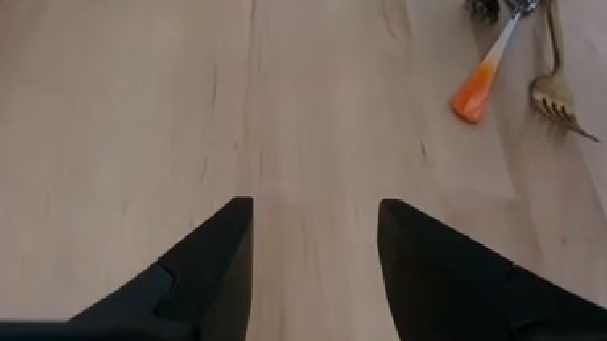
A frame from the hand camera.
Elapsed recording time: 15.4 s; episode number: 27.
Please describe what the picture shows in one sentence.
The two black fingers of an open gripper extend over a light wooden surface, with a gold fork-like item and an item with an orange and white handle near the upper right corner.
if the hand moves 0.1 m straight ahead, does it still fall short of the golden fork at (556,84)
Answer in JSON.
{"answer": true}
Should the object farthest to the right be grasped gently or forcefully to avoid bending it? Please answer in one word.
Gently
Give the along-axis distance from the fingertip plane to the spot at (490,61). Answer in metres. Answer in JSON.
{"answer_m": 0.19}
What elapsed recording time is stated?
15.4 s
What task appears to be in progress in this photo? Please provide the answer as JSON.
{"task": "possibly approaching or picking up small utensil-like items", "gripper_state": "open and empty"}
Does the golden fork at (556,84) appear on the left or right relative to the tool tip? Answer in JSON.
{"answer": "right"}
